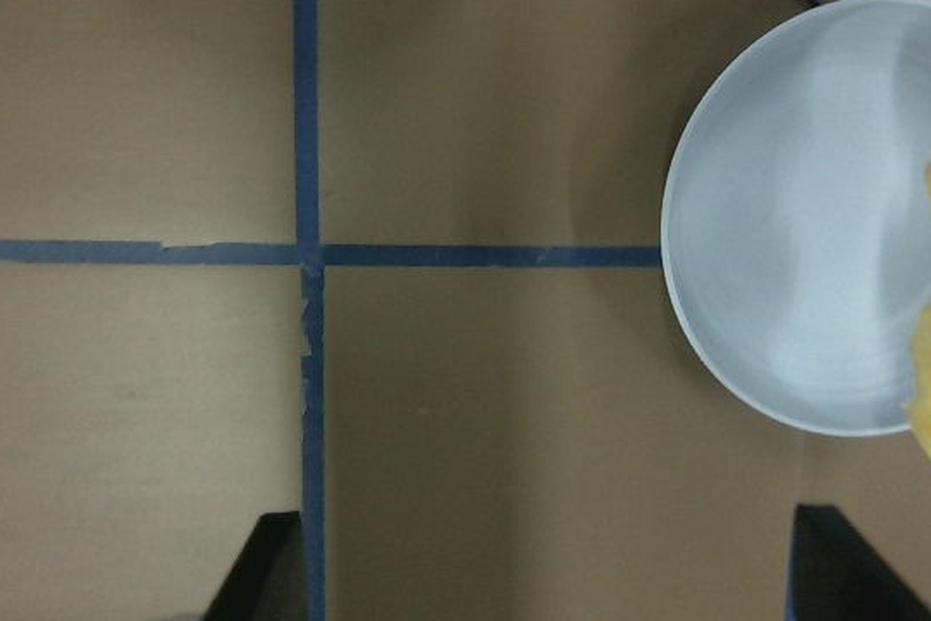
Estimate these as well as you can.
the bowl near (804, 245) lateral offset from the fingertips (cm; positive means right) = +13.9
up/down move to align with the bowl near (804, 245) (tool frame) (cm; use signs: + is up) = +3.0
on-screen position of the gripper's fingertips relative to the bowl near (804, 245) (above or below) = below
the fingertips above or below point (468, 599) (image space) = above
